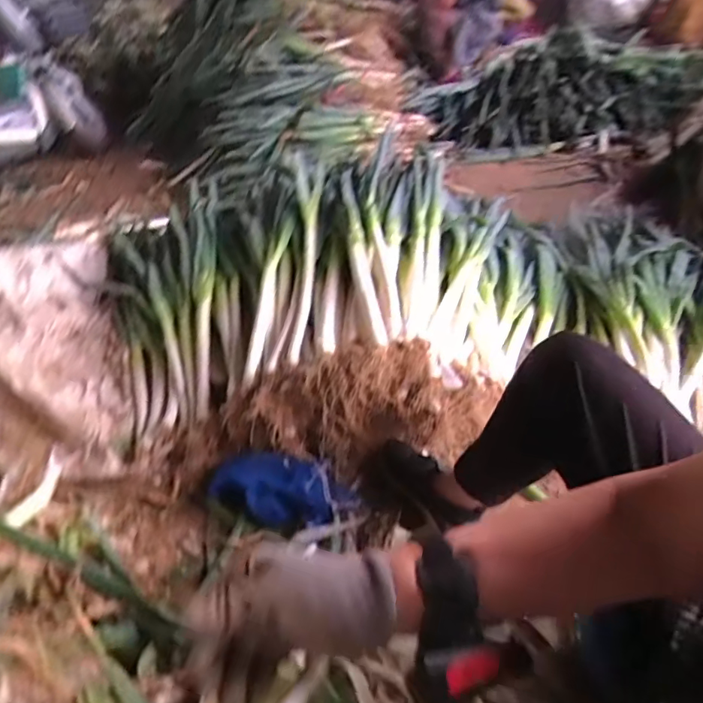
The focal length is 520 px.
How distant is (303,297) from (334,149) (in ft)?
3.751

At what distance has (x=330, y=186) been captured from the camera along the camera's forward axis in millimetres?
1370

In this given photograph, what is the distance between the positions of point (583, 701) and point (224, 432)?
70.5 cm

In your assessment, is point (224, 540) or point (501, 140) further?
point (501, 140)

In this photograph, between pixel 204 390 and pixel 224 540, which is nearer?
pixel 224 540

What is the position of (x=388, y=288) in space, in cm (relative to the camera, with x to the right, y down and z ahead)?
(7.6, -12.9, 106.0)

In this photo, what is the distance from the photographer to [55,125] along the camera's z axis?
2277 millimetres

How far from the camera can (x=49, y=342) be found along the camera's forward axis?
4.153ft

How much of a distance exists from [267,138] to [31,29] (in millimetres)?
1054

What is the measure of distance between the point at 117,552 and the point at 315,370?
0.443 metres

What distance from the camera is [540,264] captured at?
1.367 meters

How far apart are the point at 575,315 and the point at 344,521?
2.540 ft

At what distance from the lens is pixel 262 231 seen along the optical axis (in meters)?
1.276

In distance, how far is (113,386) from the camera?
4.026ft

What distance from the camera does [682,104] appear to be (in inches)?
75.50

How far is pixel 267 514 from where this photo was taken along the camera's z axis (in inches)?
34.79

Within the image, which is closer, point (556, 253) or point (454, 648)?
point (454, 648)

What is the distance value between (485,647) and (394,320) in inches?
28.08

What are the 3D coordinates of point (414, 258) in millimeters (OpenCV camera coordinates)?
(138, -201, 1122)

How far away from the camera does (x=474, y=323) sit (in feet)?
3.600

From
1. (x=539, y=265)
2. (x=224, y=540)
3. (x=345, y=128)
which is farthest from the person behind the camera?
(x=345, y=128)

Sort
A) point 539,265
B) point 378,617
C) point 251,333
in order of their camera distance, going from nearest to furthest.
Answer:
1. point 378,617
2. point 251,333
3. point 539,265

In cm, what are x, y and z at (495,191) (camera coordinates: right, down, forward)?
(60.1, -66.7, 215.9)
